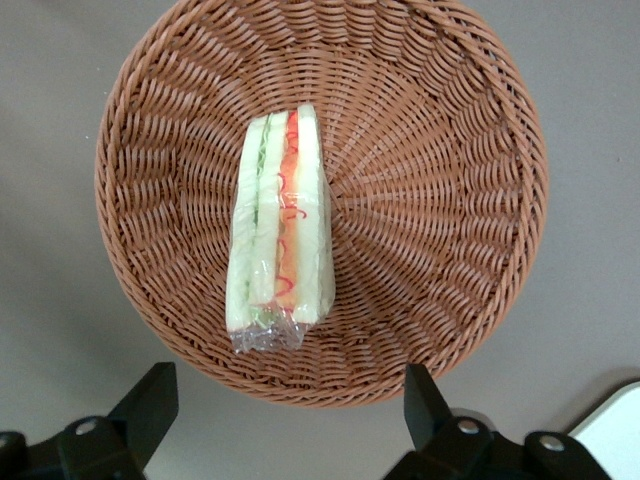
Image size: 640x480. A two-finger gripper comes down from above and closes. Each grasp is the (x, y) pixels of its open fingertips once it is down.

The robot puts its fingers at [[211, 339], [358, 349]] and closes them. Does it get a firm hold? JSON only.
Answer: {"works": false, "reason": "off_balance"}

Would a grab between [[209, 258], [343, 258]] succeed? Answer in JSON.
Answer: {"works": true}

